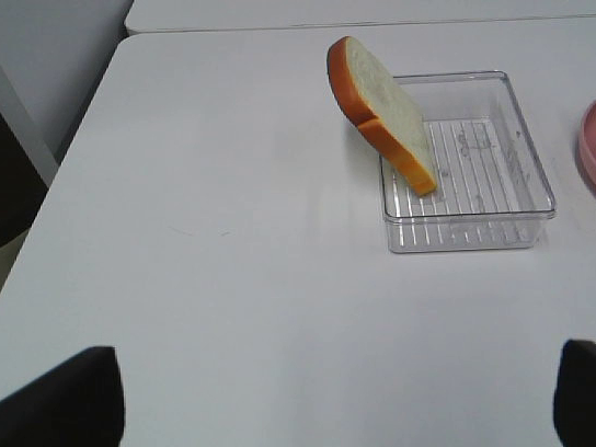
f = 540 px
Operator: Forward distance along the gripper's pointing direction, fingertips to the bread slice located at <388, 117>?
A: 579 millimetres B: 353 millimetres C: 1553 millimetres D: 948 millimetres
Robot: B
Operator: I'm the arm. In my wrist camera, how far is the bread slice located at <388, 117> above or below where I'm pointing? In millimetres, please.
Robot: 7 millimetres up.
Operator: Which side of the fingers is the bread slice located at <388, 117> on, and how far over?
A: 46 millimetres to the left B: 46 millimetres to the right
Robot: B
